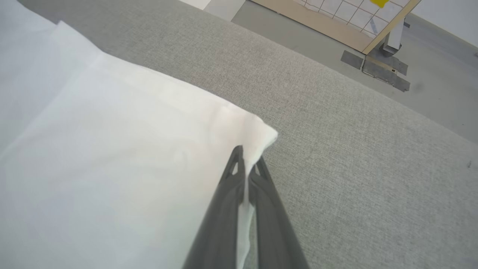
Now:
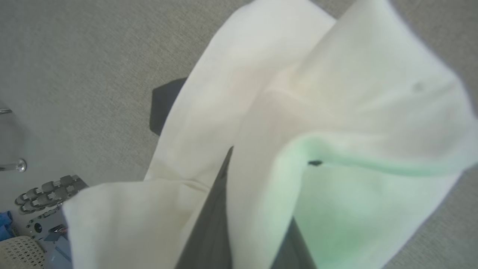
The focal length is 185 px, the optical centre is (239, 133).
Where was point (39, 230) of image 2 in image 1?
out of view
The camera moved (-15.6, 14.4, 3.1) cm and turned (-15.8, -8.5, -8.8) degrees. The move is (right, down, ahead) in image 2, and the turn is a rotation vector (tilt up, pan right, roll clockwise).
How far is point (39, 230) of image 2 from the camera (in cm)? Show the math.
Same point in image 1: out of view, so can't triangulate
Depth ≈ 43.3 cm
